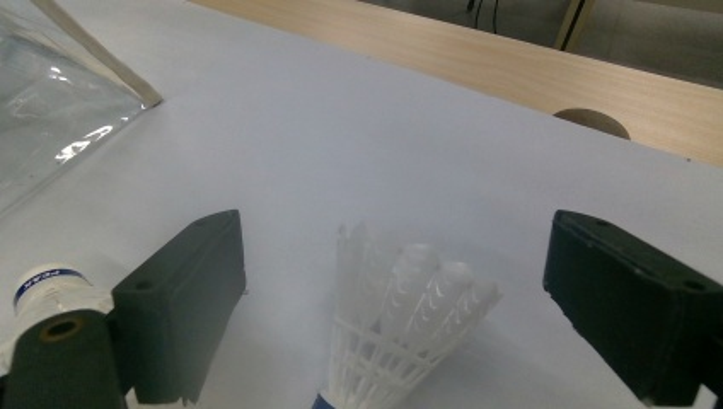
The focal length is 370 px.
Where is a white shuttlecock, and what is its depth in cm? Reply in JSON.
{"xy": [413, 302], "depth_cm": 11.3}
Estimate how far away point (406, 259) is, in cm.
11.5
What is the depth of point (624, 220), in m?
0.177
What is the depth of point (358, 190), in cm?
19.9
